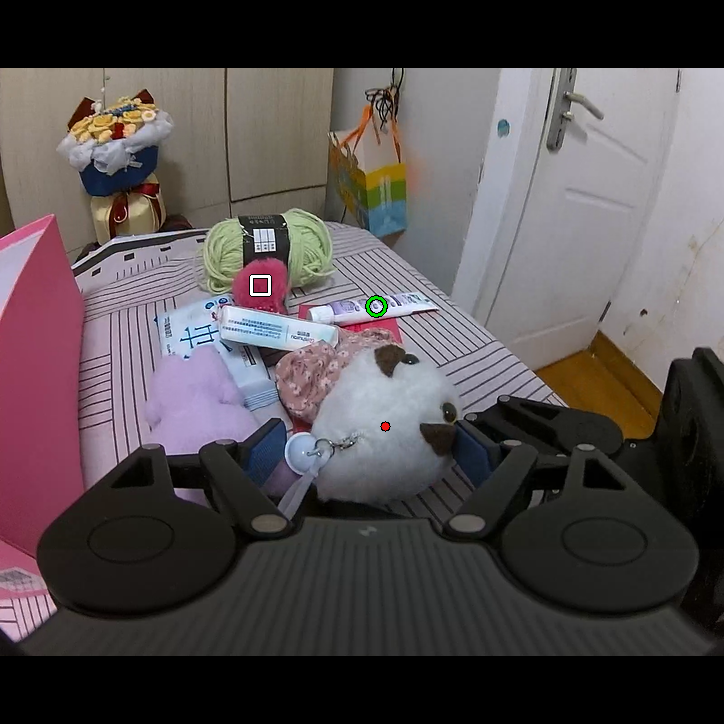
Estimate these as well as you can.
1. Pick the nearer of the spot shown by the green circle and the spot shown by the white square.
spot shown by the white square
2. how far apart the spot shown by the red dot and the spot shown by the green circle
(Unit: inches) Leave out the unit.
7.2
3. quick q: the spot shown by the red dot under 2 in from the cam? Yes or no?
no
